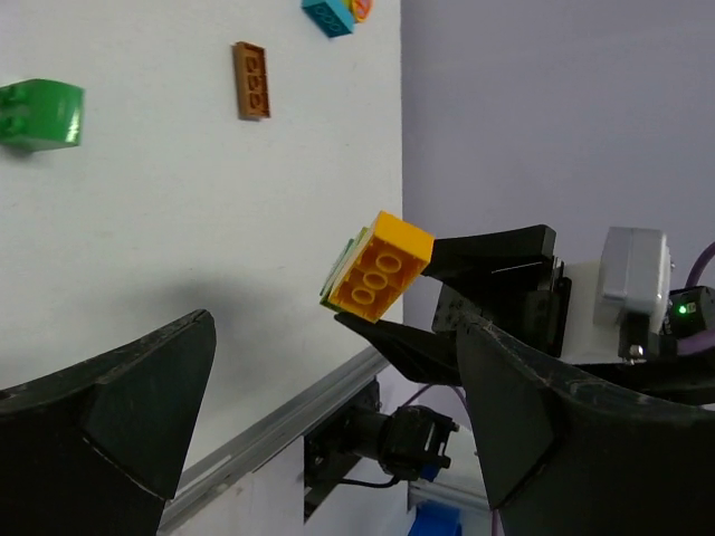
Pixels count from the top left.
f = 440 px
[request] If a vertical line is drawn on the image halfway between the green lego @ (40, 111) and the brown lego @ (249, 56), is the brown lego @ (249, 56) to its right or left?
[reply] right
[request] If the green lego @ (40, 111) tows the brown lego @ (249, 56) behind it, which way is the pair heading in the image, left or right?
[reply] left
[request] If the brown lego @ (249, 56) and the green lego @ (40, 111) swapped places, would the brown lego @ (249, 56) end up closer to the camera than it is now?
[reply] yes
